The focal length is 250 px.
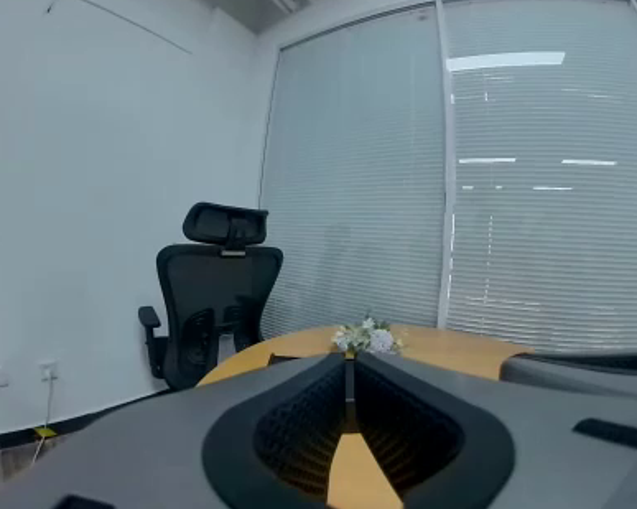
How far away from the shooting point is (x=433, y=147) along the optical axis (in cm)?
91.9

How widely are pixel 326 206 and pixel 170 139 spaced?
929 millimetres

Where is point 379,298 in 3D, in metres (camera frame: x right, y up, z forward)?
(0.264, -0.198, 1.061)

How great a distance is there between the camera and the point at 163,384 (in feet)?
4.045

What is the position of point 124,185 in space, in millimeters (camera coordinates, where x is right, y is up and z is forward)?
(-942, 313, 1032)

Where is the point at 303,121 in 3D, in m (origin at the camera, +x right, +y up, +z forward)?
(-0.096, 0.748, 1.291)

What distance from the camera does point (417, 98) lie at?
3.105ft

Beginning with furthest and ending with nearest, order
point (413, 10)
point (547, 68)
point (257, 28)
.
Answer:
point (257, 28), point (413, 10), point (547, 68)

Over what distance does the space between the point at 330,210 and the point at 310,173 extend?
237mm

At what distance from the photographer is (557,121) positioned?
622 mm

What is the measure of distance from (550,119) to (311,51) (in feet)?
4.481

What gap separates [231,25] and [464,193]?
1.918 metres

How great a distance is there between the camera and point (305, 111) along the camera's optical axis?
128.7 centimetres

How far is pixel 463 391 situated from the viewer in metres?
0.064

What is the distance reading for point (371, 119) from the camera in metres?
1.071

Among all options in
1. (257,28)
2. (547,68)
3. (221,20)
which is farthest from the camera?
(257,28)

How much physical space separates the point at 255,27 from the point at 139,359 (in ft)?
7.834

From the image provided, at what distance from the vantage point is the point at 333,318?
3.905 ft

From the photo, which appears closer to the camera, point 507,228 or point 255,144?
point 507,228

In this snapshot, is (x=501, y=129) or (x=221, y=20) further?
(x=221, y=20)

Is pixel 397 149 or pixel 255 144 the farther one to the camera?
pixel 255 144

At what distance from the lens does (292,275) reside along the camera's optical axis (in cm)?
132.7

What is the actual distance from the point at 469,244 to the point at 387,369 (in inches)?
37.03
